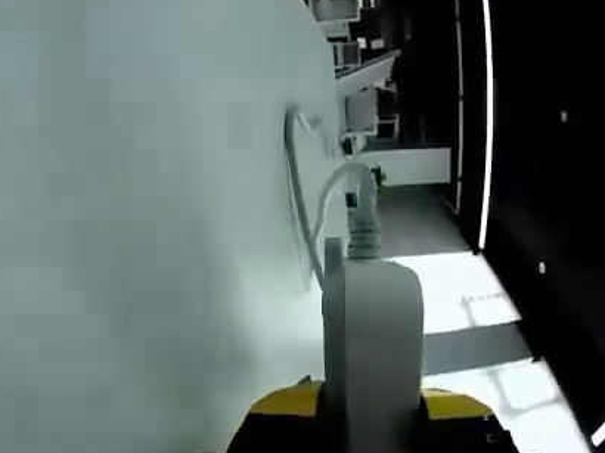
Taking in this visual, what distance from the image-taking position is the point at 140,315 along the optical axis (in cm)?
7.3

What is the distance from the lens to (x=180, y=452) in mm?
71

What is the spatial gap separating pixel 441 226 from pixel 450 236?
1.330 feet

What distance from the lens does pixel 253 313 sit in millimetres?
154

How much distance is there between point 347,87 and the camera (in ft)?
4.218

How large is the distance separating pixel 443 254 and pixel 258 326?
504.5 centimetres

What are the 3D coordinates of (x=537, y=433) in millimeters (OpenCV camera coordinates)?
(2010, 1882, 1709)

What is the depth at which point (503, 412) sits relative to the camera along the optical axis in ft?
6.745

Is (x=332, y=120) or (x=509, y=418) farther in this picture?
(x=509, y=418)

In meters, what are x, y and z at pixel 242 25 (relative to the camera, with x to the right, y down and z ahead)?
(-0.040, -0.115, 0.151)

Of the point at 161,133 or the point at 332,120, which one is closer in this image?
the point at 161,133

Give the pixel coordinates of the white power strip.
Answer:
(371,375)

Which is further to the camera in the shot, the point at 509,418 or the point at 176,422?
the point at 509,418

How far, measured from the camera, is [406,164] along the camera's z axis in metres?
5.567

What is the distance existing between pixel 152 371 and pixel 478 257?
516.5cm

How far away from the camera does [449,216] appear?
5.708 m

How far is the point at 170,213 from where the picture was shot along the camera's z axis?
0.093 m

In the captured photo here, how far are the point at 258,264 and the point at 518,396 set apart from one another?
3298mm
